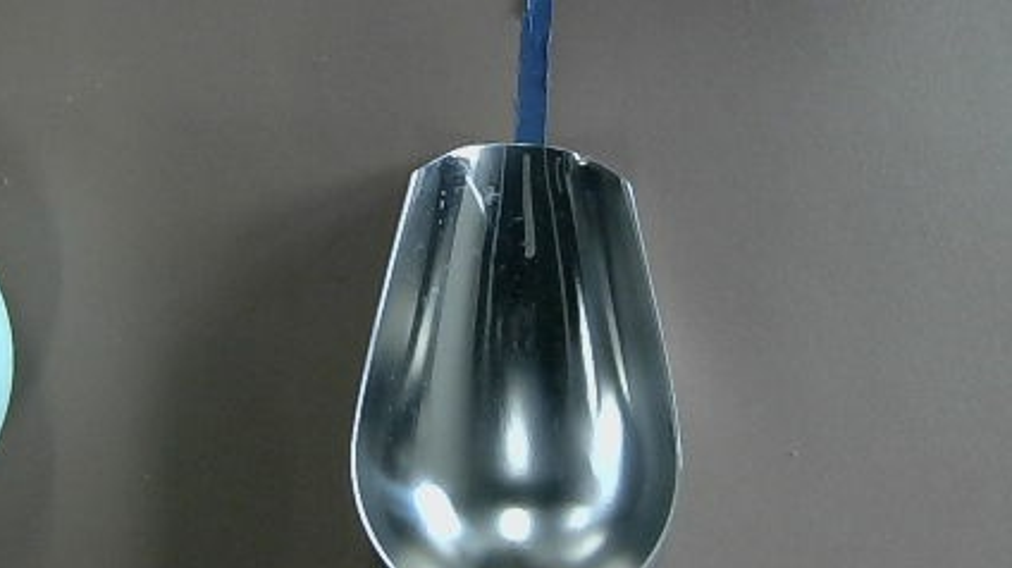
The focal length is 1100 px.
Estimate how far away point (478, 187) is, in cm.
35.9
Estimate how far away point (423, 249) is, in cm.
35.5
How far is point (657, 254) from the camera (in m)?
0.366
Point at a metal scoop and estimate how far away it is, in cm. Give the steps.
Pixel: (516, 421)
Endpoints: (354, 452), (679, 452)
Apparent span = 679 − 354 = 325 px
Real span ≈ 9.8 cm
Depth = focal length × real span ÷ apparent span = 1100 × 9.8 ÷ 325 = 33.2 cm
